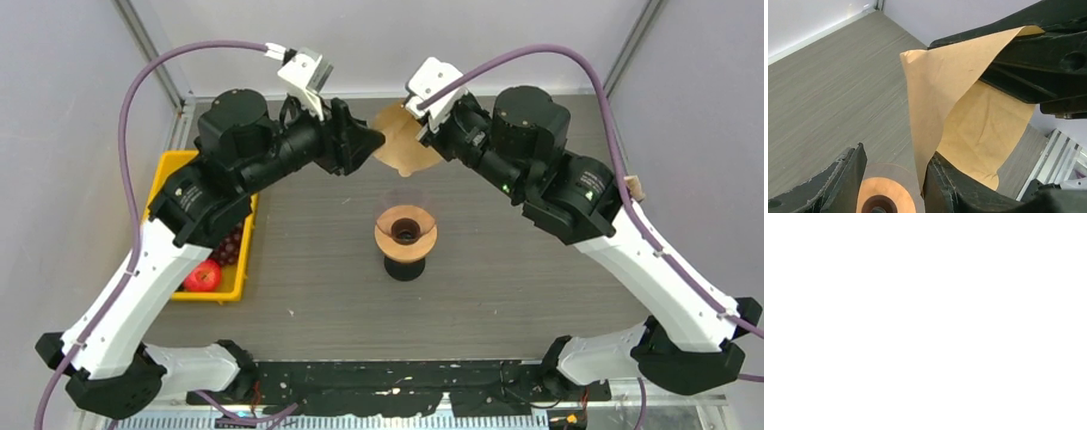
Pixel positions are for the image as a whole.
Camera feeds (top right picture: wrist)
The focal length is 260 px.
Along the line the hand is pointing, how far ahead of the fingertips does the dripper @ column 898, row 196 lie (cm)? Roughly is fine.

11

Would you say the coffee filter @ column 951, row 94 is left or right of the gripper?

right

